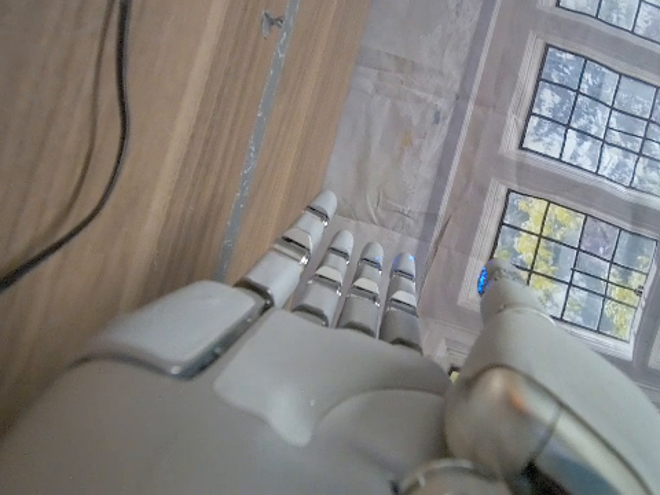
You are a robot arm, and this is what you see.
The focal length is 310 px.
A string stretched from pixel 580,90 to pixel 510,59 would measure 12.5 cm.
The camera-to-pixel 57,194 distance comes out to 12.1 cm.
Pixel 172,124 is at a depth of 16.4 cm.
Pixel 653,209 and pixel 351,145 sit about 51.6 cm from each other.
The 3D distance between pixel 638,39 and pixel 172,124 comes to 71.4 cm.
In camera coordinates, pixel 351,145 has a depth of 51.3 cm.
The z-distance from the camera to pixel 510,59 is 47.3 cm.
